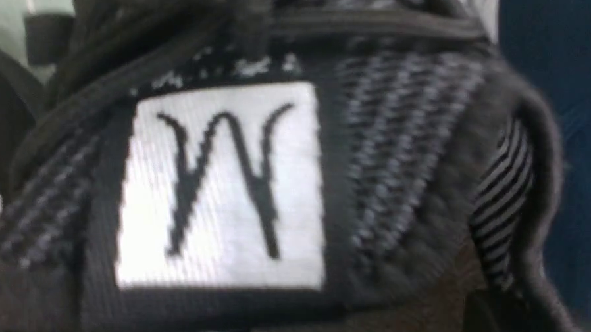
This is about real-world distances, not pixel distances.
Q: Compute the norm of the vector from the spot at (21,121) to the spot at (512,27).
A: 19.8 centimetres
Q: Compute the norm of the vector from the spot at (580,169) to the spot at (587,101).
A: 2.1 centimetres
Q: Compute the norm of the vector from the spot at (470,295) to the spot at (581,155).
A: 9.6 centimetres
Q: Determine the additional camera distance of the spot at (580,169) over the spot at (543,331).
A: 9.0 centimetres
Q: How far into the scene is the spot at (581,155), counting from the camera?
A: 18.3 centimetres
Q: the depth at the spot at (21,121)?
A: 25.6 centimetres
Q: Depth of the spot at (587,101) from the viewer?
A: 17.9 centimetres
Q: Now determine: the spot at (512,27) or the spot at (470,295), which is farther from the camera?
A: The spot at (512,27)
